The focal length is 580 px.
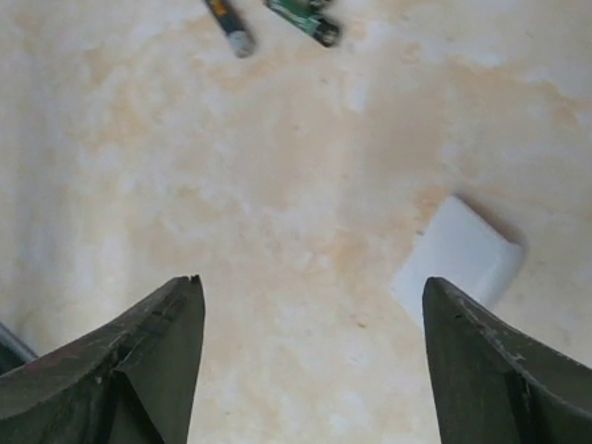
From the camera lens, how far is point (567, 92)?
18.3cm

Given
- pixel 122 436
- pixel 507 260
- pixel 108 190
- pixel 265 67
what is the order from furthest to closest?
pixel 108 190 > pixel 265 67 > pixel 507 260 > pixel 122 436

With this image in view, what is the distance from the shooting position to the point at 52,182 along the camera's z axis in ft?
1.460

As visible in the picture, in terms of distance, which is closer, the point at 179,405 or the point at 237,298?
the point at 179,405

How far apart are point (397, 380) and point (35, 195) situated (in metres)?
0.349

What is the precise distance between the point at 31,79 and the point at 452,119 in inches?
14.46

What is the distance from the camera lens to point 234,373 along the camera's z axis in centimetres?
31.5

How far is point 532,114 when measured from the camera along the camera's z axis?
192 millimetres

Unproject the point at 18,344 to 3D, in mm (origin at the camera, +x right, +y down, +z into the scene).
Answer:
(-243, 107, 519)

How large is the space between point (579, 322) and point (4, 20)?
19.20 inches

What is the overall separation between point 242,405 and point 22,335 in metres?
0.289

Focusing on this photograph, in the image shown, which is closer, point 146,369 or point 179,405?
point 146,369

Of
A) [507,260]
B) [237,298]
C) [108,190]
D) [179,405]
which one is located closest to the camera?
[179,405]

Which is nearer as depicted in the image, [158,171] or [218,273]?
[218,273]

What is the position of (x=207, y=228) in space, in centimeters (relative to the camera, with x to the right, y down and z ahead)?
(-4.8, 0.3, 32.0)

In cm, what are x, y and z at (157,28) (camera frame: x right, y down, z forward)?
(-8.0, -11.2, 33.7)

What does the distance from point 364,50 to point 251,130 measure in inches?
2.99

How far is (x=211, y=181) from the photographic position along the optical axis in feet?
1.030

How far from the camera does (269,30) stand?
0.901ft

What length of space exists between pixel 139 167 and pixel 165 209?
0.035m

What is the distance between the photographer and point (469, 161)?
0.209m

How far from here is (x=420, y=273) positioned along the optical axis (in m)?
0.226

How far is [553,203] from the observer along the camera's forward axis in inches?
7.47
